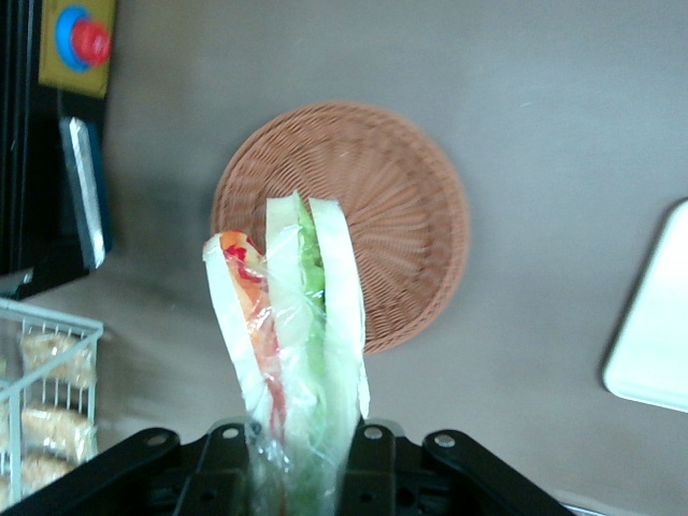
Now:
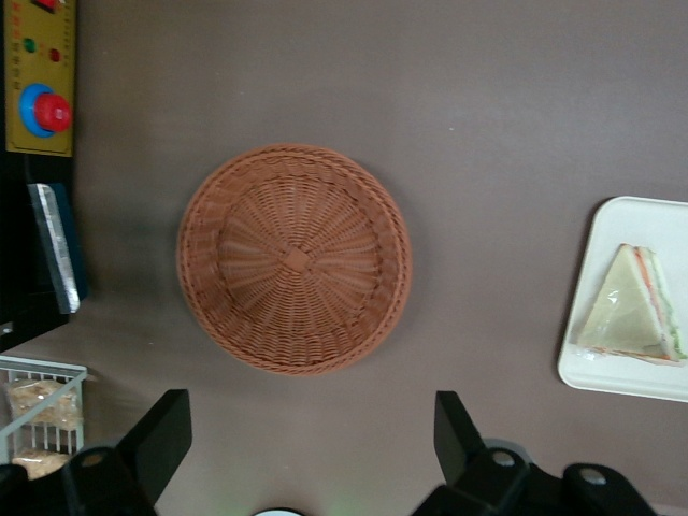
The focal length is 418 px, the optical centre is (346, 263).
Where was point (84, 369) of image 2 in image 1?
[101, 326]
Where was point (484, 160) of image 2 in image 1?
[556, 143]
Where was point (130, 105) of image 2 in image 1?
[174, 45]
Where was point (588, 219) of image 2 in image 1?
[661, 219]
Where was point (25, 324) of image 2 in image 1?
[45, 272]
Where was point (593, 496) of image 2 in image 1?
on the gripper
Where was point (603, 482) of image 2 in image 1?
on the gripper
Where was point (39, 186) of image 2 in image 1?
[72, 121]
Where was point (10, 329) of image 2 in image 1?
[29, 276]
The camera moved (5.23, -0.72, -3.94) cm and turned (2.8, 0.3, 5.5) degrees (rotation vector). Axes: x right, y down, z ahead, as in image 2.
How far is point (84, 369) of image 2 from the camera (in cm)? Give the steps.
Match in image 1: (101, 326)
Lens distortion: small
Corrected for the turn = (101, 326) rotated by (-2.8, -0.3, -5.5) degrees = (104, 371)
Shift in x = 104 − 84 = 20 px
Pixels from centre = 104 − 346 = -242 px
Depth = (focal length × move right − pixels from centre × move ahead) / shift = (418 × 5.23 − (-242) × (-3.94)) / 20 = (2186.14 − 953.48) / 20 = 1232.66 / 20 = 61.6 cm
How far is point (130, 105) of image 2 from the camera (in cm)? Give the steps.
Match in image 1: (174, 45)
Lens distortion: small
Corrected for the turn = (174, 45) rotated by (-2.8, -0.3, -5.5) degrees = (157, 87)
Shift in x = 157 − 130 = 27 px
Pixels from centre = 157 − 346 = -189 px
Depth = (focal length × move right − pixels from centre × move ahead) / shift = (418 × 5.23 − (-189) × (-3.94)) / 27 = (2186.14 − 744.66) / 27 = 1441.48 / 27 = 53.4 cm
